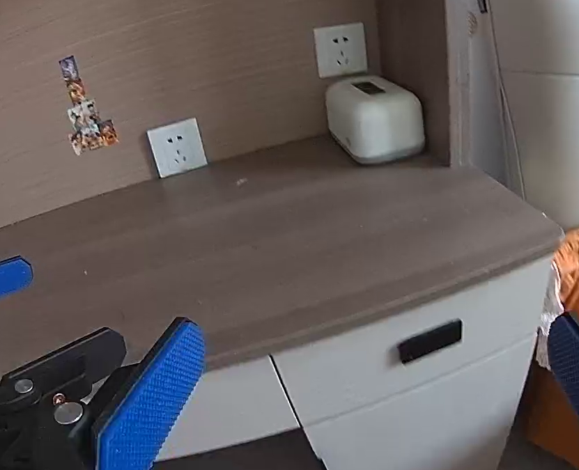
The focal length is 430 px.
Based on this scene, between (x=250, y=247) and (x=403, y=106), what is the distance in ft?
0.931

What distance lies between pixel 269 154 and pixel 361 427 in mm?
440

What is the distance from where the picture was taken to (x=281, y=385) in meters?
0.417

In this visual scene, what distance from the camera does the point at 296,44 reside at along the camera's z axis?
64.4 cm

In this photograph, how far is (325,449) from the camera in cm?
50.1

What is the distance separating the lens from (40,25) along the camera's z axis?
53.9 cm

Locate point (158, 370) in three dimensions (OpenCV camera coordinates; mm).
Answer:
(-32, 32, 95)

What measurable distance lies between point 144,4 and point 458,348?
0.650m

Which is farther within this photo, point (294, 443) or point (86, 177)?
point (294, 443)

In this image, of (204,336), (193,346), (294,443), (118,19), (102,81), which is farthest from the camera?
(294,443)

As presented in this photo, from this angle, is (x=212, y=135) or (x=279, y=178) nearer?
(x=279, y=178)

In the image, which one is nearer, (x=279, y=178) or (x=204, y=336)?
(x=204, y=336)

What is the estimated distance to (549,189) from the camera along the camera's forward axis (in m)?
0.654

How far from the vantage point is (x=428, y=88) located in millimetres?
541

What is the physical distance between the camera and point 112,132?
0.658m

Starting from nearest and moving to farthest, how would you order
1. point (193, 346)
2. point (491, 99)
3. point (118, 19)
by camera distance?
point (193, 346), point (118, 19), point (491, 99)

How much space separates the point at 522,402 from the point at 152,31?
3.356ft

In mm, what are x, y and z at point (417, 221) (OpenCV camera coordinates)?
(142, -14, 461)

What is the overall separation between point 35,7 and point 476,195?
715 millimetres

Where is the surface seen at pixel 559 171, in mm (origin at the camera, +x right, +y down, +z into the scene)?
(465, -107, 630)

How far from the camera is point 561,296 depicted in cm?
63.8

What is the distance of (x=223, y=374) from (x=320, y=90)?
493mm

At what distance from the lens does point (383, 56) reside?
2.158 ft
